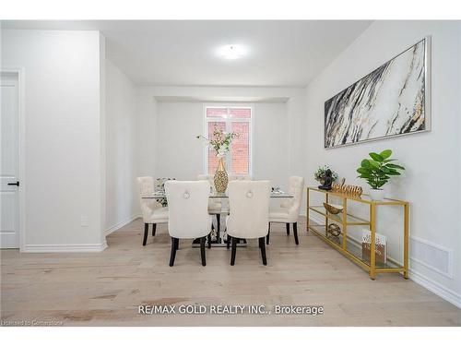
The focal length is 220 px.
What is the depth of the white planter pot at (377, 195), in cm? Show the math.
Endpoints: (369, 194), (384, 194)
Real size ~ 13.7 cm
Size in the image = 384 - 369 = 15 px
Depth = focal length * real size / size in the image = 220 * 13.7 / 15 = 200.9 cm
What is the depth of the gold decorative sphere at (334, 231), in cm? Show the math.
Endpoints: (326, 230), (341, 230)
Real size ~ 19.6 cm
Size in the image = 341 - 326 = 15 px
Depth = focal length * real size / size in the image = 220 * 19.6 / 15 = 287.5 cm
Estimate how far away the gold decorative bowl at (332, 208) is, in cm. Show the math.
Endpoints: (323, 205), (342, 209)
Real size ~ 26.3 cm
Size in the image = sqrt((342 - 323)**2 + (209 - 205)**2) = 19 px
Depth = focal length * real size / size in the image = 220 * 26.3 / 19 = 304.5 cm
